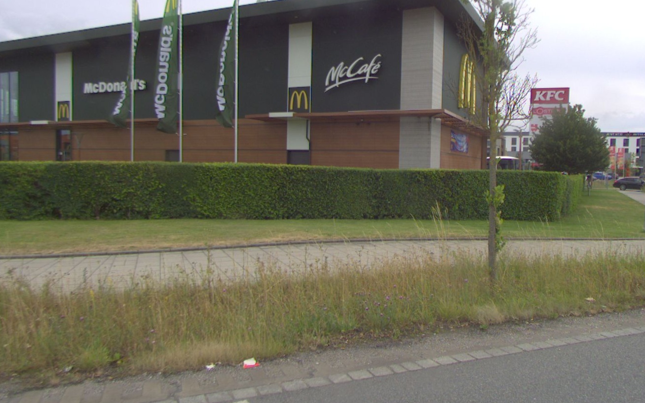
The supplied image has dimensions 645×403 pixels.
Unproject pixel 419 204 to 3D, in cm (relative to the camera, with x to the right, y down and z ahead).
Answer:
(317, 11, 1569)

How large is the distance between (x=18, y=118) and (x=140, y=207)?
28875 millimetres

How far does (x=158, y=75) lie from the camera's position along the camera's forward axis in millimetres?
23456

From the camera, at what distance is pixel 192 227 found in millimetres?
11756

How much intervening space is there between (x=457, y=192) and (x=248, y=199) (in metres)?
6.71

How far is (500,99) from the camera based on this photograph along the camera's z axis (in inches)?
263

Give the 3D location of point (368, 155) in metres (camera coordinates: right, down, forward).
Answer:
(2.23, -2.13, 23.36)

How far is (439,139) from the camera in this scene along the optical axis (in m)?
22.8

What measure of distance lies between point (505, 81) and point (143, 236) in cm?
762

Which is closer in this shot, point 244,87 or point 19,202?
point 19,202

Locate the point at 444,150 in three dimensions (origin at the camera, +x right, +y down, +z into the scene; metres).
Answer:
(6.01, -2.43, 23.63)

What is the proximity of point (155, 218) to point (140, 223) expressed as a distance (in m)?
1.04

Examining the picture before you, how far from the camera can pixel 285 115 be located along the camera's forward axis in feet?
77.8

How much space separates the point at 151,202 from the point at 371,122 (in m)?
12.1

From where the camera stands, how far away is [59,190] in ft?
45.1

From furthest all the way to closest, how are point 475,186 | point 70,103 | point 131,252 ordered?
point 70,103 > point 475,186 > point 131,252

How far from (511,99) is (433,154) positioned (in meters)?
16.0

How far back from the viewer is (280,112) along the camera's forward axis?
23802 mm

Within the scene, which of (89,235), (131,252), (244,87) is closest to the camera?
(131,252)

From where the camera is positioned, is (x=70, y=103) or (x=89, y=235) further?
(x=70, y=103)

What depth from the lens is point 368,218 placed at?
15.0 m

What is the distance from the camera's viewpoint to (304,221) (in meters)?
13.7

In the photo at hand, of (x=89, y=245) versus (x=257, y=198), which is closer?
(x=89, y=245)
